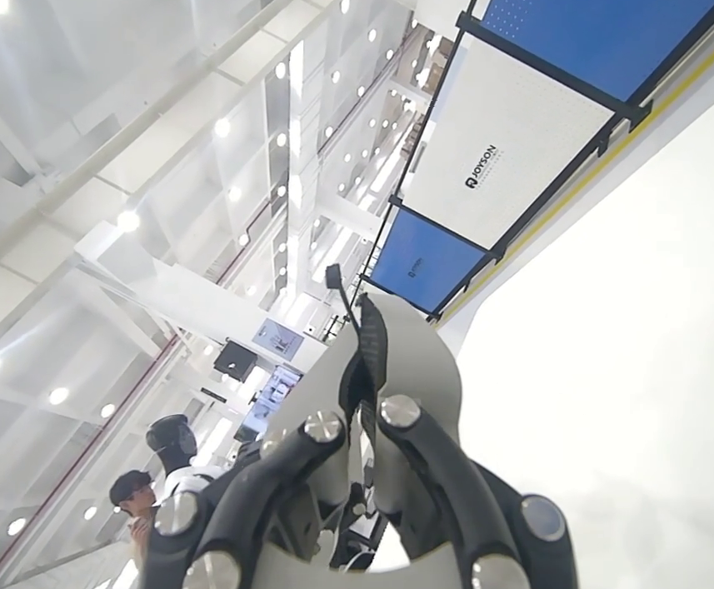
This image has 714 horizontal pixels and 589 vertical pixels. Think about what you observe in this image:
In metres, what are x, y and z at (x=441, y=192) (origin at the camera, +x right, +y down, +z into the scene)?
(0.572, -0.659, 2.485)

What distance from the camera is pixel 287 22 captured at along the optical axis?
161.59 inches

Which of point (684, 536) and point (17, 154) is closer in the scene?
point (684, 536)

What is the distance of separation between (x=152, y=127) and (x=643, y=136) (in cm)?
373.1

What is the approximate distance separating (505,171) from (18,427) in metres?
4.921

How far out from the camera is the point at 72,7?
2.991 m

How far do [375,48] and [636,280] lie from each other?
646.4 centimetres

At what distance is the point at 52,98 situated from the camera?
315.4 centimetres

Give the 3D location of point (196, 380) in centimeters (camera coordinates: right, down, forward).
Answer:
(-226.1, 125.9, 538.6)

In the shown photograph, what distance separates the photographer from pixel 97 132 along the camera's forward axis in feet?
11.567

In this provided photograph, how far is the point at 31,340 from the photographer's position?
350.7cm

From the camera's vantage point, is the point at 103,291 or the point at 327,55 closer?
the point at 103,291

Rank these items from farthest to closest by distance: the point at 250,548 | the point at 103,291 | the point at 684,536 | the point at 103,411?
the point at 103,411 → the point at 103,291 → the point at 684,536 → the point at 250,548

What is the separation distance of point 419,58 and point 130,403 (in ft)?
20.733

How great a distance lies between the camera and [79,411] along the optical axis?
4435 mm

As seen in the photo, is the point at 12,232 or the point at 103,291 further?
the point at 103,291

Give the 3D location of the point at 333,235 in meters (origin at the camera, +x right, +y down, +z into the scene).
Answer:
(-0.335, -0.902, 6.082)

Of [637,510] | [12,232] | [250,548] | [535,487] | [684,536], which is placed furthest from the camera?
[12,232]

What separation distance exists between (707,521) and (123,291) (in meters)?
4.075

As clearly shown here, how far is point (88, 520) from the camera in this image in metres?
5.056

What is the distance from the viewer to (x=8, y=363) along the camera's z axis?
11.193ft

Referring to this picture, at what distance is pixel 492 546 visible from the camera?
5.8cm

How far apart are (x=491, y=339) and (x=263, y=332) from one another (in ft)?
10.574
